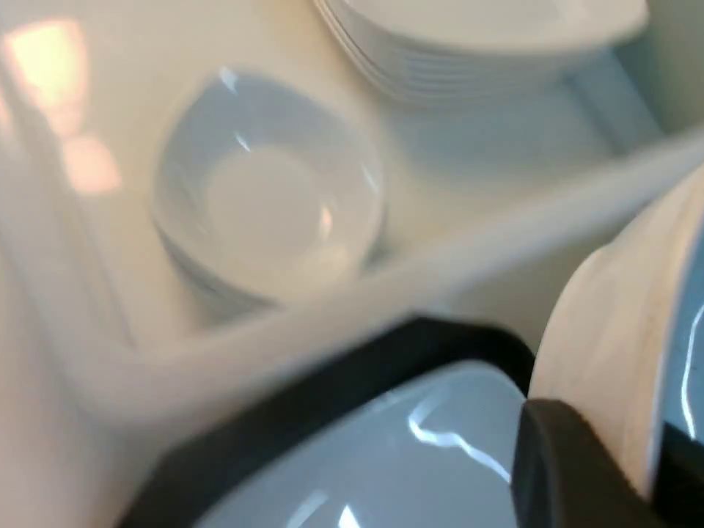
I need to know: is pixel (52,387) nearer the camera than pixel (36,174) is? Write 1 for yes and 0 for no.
0

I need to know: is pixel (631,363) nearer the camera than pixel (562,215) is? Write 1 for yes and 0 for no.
1

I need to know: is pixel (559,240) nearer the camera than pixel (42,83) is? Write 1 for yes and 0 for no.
1

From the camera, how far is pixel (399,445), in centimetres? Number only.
39.9

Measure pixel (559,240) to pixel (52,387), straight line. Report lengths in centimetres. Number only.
28.0

